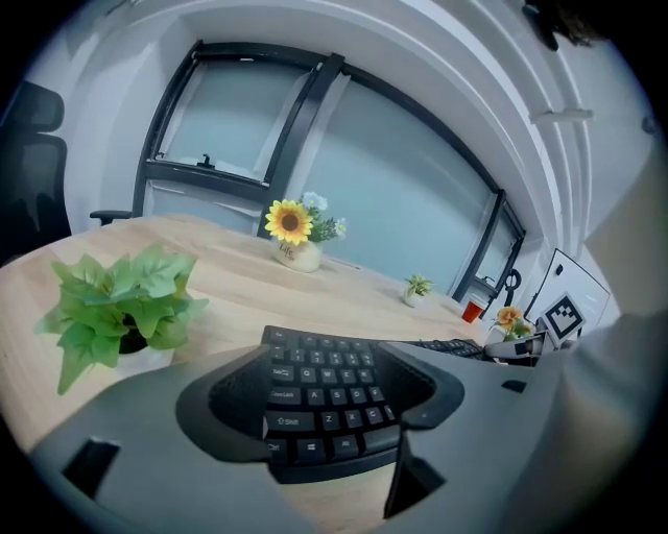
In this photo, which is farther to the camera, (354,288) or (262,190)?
(262,190)

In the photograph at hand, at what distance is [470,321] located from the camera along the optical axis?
46.1cm

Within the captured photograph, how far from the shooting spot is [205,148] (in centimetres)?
59.7

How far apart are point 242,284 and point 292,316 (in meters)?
0.104

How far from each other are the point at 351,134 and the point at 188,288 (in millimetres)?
990

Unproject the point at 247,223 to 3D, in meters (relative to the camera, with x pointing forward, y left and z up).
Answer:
(0.799, 0.472, 0.241)

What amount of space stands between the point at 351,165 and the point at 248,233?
69.0 cm

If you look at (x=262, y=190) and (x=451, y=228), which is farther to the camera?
(x=451, y=228)

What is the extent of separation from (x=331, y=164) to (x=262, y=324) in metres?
0.870

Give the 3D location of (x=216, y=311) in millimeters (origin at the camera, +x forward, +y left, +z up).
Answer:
(169, 147, -57)

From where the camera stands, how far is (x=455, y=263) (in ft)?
3.729

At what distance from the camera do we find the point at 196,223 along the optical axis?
41.0cm

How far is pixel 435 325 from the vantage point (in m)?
0.360

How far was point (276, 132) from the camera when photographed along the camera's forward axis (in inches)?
25.35

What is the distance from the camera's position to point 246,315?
187mm

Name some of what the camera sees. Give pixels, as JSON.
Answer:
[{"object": "keys", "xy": [308, 417]}]

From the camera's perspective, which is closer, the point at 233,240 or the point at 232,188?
the point at 233,240

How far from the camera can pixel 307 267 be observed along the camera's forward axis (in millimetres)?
376
